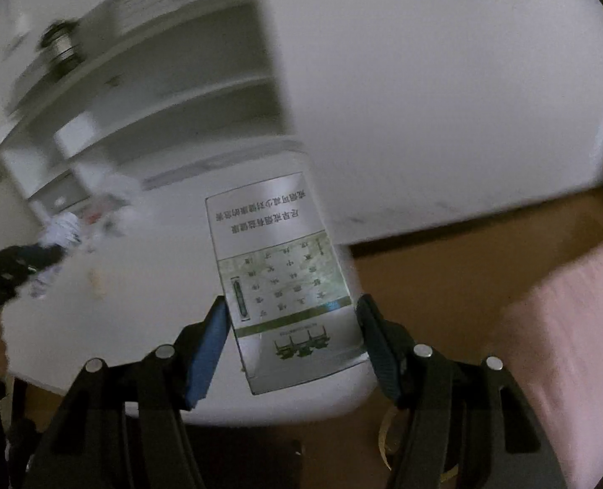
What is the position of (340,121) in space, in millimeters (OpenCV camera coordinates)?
(99, -307, 586)

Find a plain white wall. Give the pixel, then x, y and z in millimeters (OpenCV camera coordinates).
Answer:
(439, 89), at (373, -408, 522)

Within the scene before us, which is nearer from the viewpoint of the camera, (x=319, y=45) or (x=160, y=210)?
(x=160, y=210)

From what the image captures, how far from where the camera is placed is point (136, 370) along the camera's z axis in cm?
6.3

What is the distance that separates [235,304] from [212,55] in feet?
1.773

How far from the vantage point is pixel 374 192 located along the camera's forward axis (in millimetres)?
781

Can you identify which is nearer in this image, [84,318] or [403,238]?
[84,318]

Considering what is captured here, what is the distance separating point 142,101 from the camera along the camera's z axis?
0.438 metres

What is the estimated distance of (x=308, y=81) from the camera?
0.451 metres

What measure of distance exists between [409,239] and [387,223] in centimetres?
19.9

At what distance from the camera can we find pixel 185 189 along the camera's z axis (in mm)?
351

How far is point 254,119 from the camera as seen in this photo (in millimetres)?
497

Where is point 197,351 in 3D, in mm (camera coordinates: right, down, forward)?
(-34, 35, 74)

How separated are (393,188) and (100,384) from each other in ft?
2.765

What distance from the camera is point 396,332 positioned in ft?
0.280

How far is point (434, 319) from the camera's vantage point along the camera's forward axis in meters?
0.782

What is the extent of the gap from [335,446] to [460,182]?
0.962 metres

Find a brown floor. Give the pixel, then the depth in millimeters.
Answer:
(452,282), 859 millimeters

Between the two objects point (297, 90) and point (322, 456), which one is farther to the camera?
point (322, 456)
